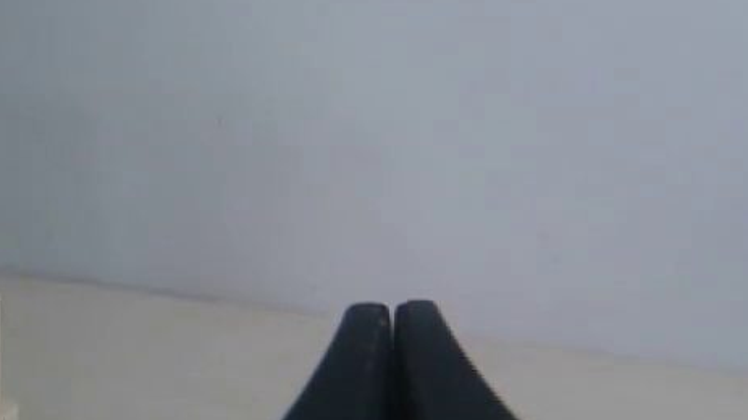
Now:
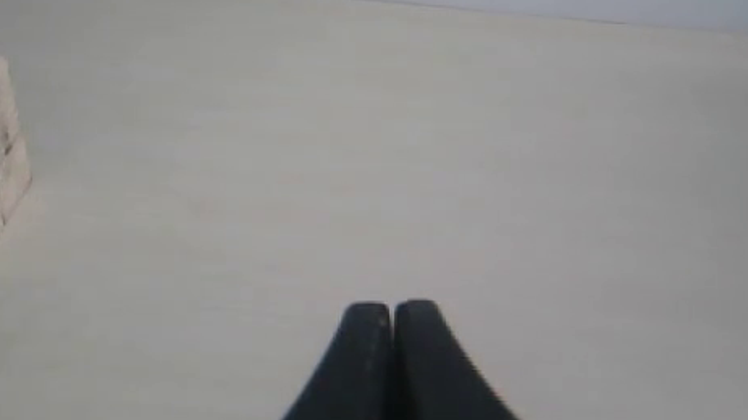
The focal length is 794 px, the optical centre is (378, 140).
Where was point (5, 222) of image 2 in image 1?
out of view
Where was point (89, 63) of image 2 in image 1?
[93, 393]
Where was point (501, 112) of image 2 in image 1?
out of view
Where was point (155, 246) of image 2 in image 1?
out of view
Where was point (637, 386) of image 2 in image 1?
out of view
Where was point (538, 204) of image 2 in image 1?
out of view
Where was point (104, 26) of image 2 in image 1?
[111, 351]
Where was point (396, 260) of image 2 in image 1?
out of view
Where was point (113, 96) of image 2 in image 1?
out of view
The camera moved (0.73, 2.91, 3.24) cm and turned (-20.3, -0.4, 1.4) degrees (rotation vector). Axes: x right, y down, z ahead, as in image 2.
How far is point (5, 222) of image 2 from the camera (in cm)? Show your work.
Match in image 1: out of view, so can't triangulate
Depth ≈ 41.2 cm
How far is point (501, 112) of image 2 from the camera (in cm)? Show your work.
Match in image 1: out of view, so can't triangulate
Depth ≈ 54.6 cm
